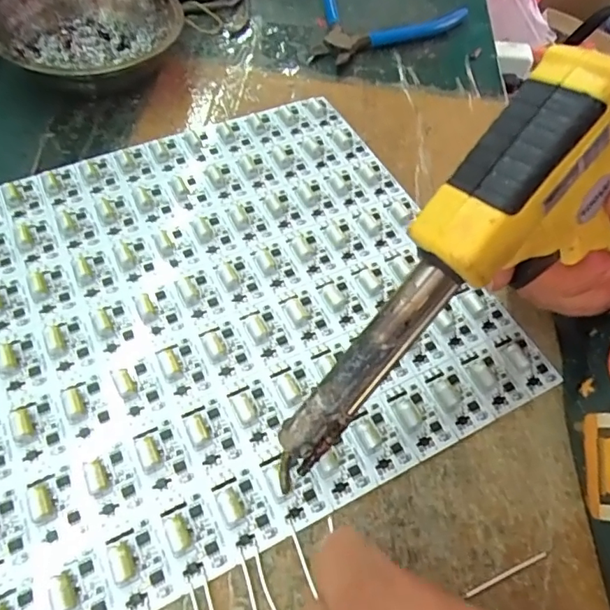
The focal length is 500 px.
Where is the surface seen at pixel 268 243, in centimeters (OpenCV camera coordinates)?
(-2.1, -3.6, 28.6)

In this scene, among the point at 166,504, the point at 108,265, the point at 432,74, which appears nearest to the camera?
the point at 166,504

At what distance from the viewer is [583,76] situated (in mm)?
156

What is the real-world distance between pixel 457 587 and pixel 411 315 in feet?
0.387

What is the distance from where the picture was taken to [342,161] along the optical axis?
32.8 cm

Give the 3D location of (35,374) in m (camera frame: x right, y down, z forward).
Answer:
(-0.128, 0.033, 0.232)

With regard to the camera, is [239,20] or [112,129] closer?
[112,129]

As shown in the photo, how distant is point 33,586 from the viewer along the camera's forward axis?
0.189 metres

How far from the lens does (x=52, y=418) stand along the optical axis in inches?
8.73

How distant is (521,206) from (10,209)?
0.269m

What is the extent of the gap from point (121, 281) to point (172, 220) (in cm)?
4.9

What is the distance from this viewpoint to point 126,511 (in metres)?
0.206

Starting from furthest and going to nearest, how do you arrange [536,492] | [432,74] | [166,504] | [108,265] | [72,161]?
[432,74] → [72,161] → [108,265] → [536,492] → [166,504]

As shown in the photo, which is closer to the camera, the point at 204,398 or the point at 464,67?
the point at 204,398

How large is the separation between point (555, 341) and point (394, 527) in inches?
5.26

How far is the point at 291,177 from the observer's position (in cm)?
31.6

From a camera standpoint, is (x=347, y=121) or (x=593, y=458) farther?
(x=347, y=121)

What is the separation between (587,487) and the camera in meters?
0.222

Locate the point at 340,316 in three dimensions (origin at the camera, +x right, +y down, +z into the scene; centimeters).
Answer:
(1.9, 0.6, 26.6)

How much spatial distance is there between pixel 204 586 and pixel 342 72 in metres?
0.358

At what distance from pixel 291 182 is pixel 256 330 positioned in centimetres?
11.4

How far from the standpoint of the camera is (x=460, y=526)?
0.726 ft

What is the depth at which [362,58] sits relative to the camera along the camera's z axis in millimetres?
401
